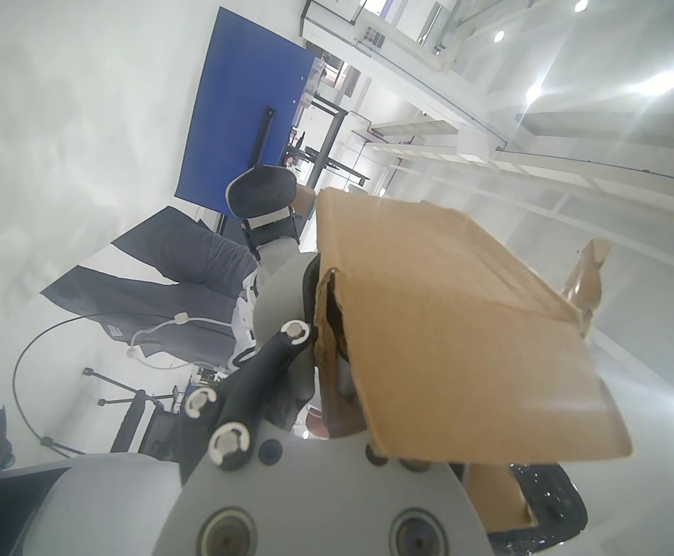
the point at (141, 387) / the point at (393, 8) distance (feet): 24.7
point-to-point distance the point at (275, 401)–the point at (529, 56) (feet): 21.5
depth to the point at (141, 387) (feet): 8.2
the point at (393, 8) depth value (feet): 15.2
farther-by the point at (106, 371) vs the point at (286, 270) (feet): 5.9
range to the point at (529, 56) (feet): 13.0
the point at (275, 401) or the point at (271, 78) in front: point at (275, 401)
